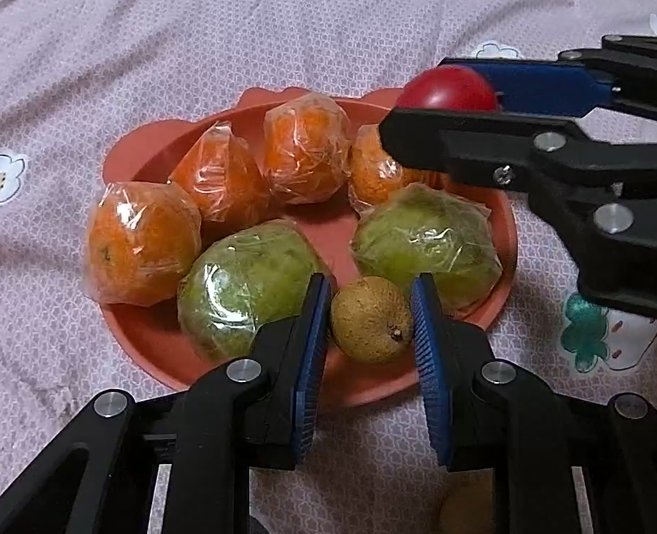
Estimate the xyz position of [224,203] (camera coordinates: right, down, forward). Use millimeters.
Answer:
(-37, -21, 150)

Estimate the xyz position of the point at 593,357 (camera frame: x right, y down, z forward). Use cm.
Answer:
(10.8, 4.2, 15.7)

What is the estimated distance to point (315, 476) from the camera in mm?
137

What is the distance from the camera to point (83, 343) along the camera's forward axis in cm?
14.5

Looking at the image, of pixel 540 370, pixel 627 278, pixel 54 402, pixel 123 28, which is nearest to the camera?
pixel 627 278

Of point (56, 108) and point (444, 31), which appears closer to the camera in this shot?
point (56, 108)

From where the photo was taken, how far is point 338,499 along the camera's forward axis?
13.4 cm

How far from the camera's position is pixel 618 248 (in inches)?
2.36

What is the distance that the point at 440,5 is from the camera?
0.762 feet

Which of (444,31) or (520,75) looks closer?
(520,75)

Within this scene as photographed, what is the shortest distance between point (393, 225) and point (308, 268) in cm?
3.1

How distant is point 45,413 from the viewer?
5.09 inches

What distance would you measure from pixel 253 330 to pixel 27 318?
0.101 metres

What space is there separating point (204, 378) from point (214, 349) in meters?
0.042

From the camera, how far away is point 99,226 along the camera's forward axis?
12.5 centimetres

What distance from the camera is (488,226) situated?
5.48 inches

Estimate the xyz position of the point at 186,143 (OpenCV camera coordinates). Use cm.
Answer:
(-6.1, -5.0, 17.5)

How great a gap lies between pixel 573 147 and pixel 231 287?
0.095 m

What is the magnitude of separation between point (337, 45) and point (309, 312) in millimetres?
167

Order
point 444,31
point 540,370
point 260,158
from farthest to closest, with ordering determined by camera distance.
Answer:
1. point 444,31
2. point 260,158
3. point 540,370

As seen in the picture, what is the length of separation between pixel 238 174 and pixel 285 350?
8.2cm

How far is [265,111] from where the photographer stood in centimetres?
18.4
